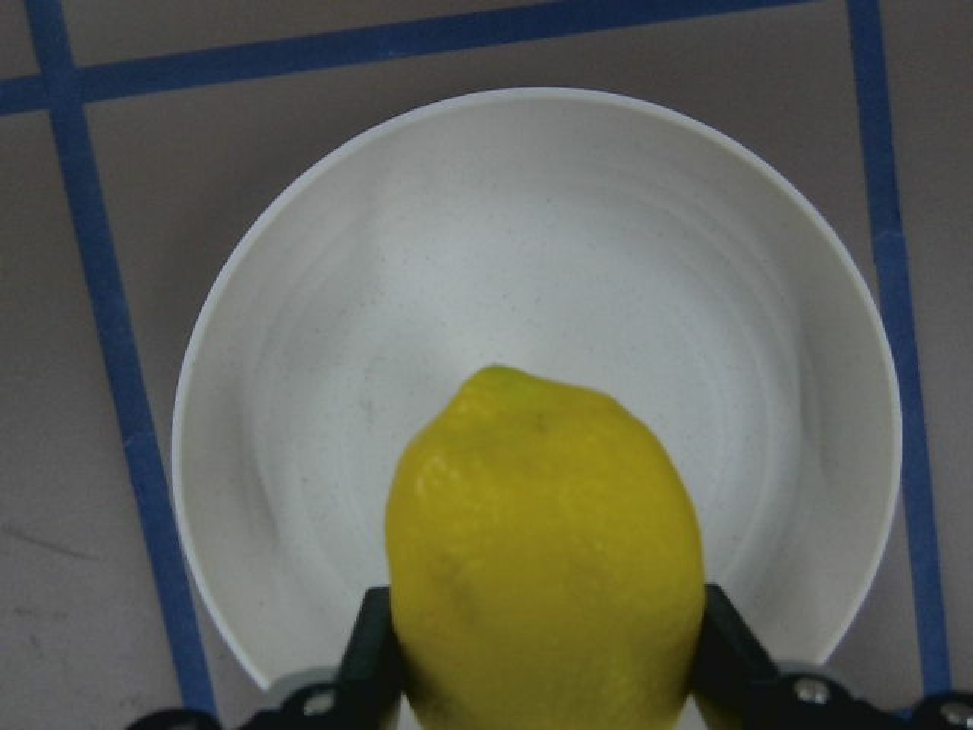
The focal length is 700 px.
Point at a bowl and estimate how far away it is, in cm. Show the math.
Position in the image: (579, 236)
Edges: (176, 397), (892, 364)
Size in pixels = √((892 - 176)² + (397 - 364)²) = 717 px
Real size ≈ 19.3 cm
Depth = focal length · real size / size in pixels = 700 · 19.3 / 717 = 18.8 cm
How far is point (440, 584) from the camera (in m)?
0.12
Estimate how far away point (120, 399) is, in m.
0.21
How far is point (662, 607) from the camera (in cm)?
12.3
